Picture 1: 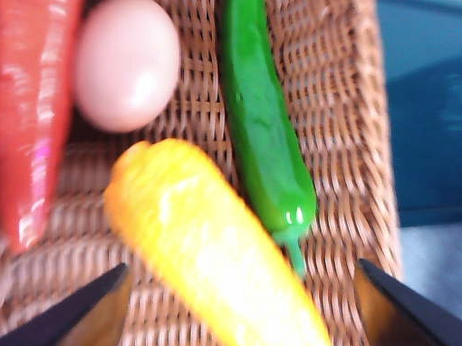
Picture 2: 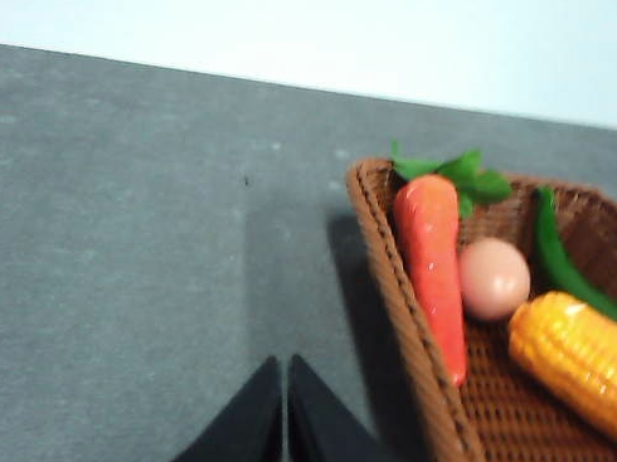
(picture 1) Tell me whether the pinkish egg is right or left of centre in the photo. left
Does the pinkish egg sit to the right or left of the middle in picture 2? right
